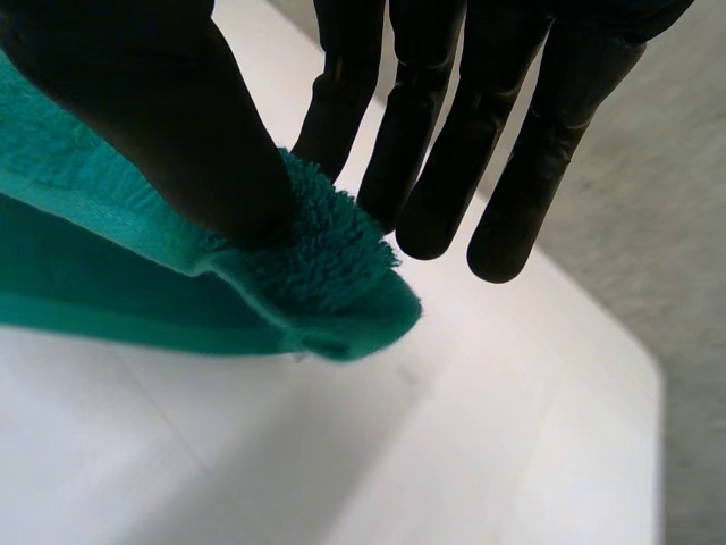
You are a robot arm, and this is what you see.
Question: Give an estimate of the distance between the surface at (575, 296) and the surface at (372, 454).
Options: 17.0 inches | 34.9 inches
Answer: 17.0 inches

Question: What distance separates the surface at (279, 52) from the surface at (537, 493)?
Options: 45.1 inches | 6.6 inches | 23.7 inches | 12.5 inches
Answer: 23.7 inches

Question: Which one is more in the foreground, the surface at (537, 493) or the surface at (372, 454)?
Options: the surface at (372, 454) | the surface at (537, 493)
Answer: the surface at (372, 454)

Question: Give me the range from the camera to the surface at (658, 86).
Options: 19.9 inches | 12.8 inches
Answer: 19.9 inches

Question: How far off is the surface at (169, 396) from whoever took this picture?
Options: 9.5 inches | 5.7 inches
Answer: 9.5 inches

